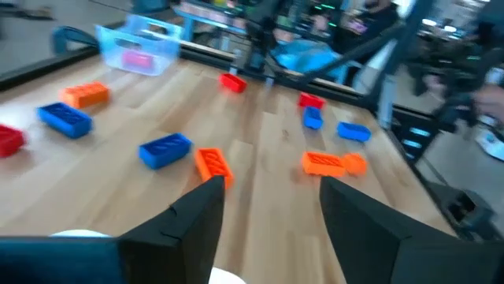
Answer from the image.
1. As the camera sees it, on which side, right or left, is the red block near 16,142 free to be touched without a sideways swipe also catching the orange block near 213,166?
left
2. Is the blue block near 68,121's pixel x-coordinate less than half the image width?
yes
3. Going sideways from the right border of the picture to the orange block near 213,166, would the path cross the blue block near 68,121's horizontal position?
no
